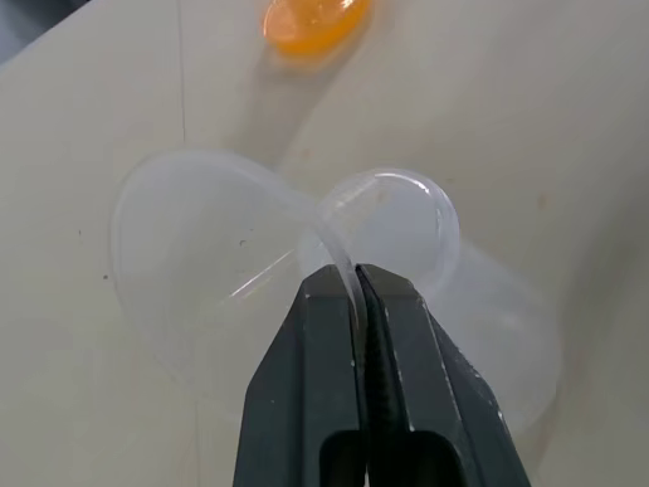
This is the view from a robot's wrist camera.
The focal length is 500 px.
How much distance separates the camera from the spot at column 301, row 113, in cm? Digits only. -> 36.1
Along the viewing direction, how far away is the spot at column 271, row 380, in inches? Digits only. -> 2.6
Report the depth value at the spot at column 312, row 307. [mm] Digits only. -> 73
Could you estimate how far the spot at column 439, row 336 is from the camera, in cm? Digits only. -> 7.1
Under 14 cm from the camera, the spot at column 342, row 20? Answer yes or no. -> No
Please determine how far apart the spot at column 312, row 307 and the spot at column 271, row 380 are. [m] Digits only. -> 0.013
